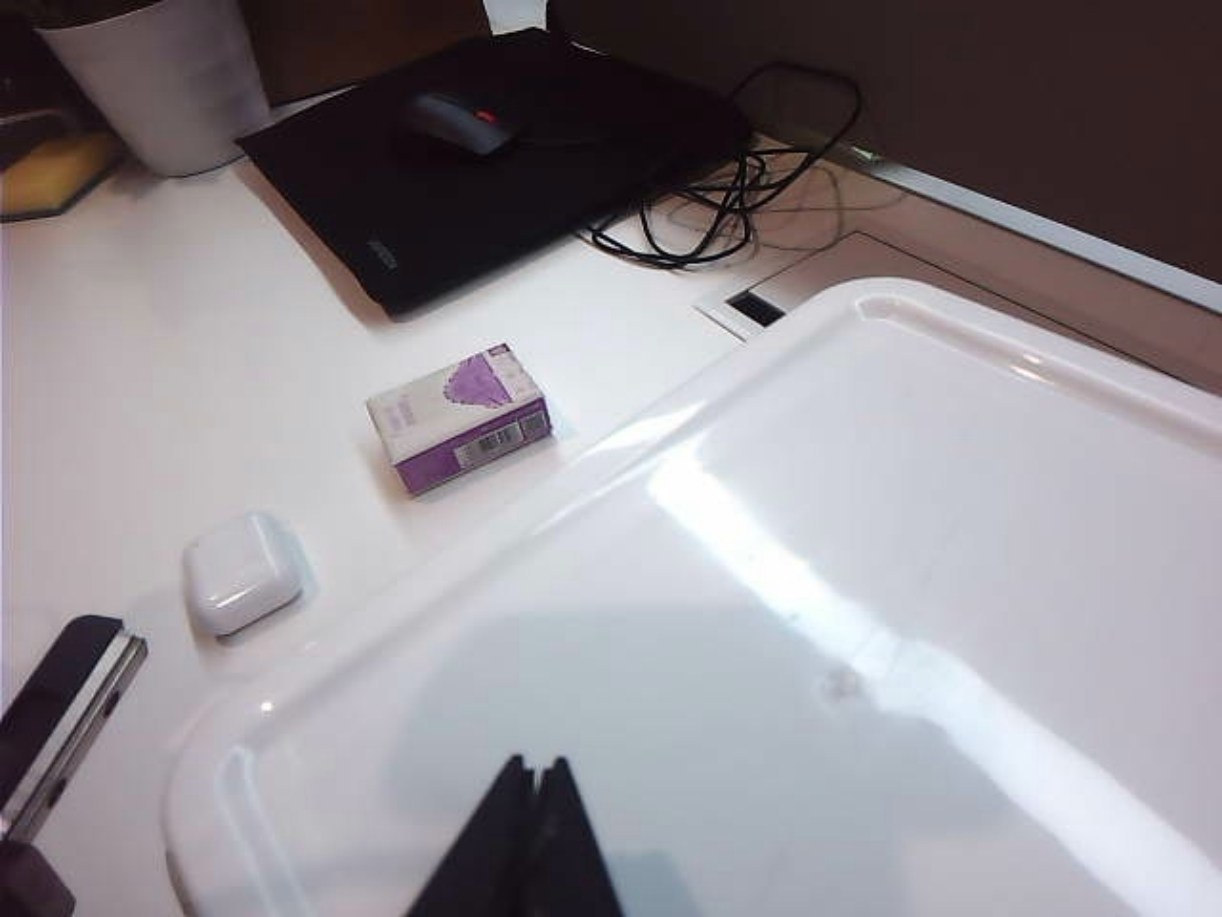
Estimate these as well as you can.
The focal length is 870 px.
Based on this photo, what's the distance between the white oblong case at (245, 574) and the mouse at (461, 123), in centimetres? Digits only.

38.1

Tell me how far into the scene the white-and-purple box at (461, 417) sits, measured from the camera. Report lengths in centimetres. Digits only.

39.8

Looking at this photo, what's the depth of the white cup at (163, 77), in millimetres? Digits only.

717

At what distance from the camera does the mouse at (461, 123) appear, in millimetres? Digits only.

613

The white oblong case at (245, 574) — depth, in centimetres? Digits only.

36.2

